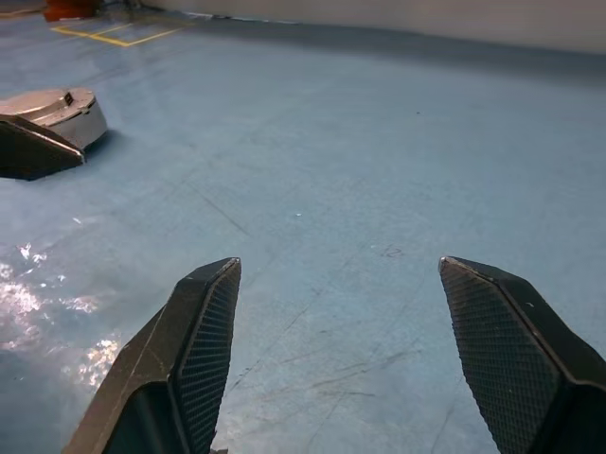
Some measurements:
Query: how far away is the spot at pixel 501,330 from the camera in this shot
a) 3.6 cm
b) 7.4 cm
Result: b) 7.4 cm
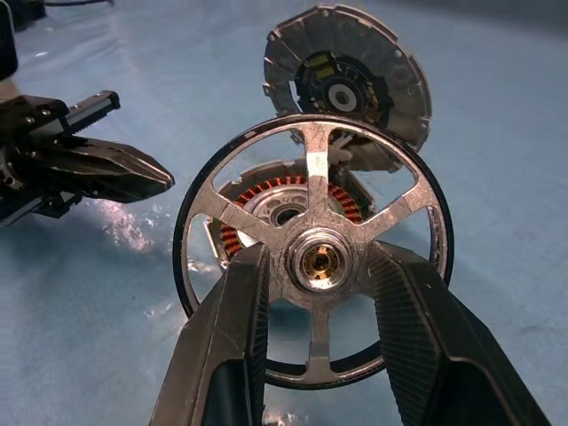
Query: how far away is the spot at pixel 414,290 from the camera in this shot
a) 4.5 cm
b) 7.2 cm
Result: b) 7.2 cm
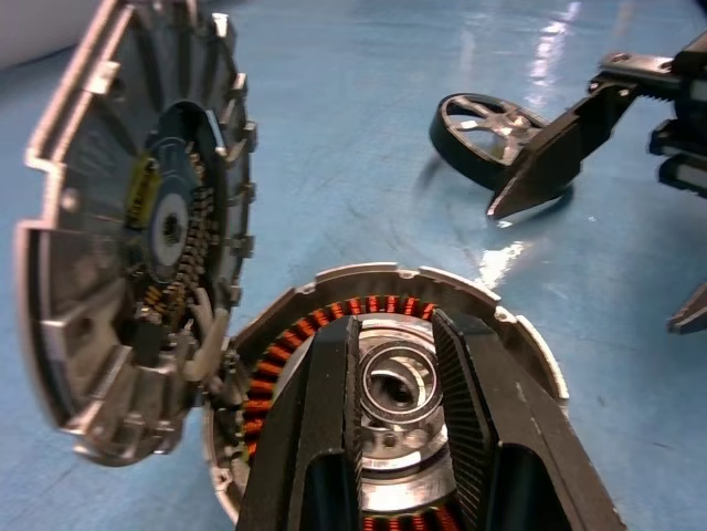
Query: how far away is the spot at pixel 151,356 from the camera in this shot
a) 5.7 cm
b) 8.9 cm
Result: b) 8.9 cm
